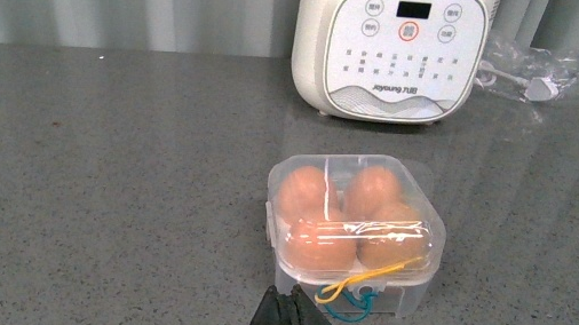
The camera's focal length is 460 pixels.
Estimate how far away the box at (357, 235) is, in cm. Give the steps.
Physical size ≈ 10.4 cm
Edges: (268, 235), (444, 235)
Size in pixels = 444 - 268 = 176 px
Distance = focal length × physical size / size in pixels = 460 × 10.4 / 176 = 27.2 cm
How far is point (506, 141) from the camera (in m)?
0.521
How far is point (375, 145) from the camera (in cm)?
49.2
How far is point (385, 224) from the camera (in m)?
0.265
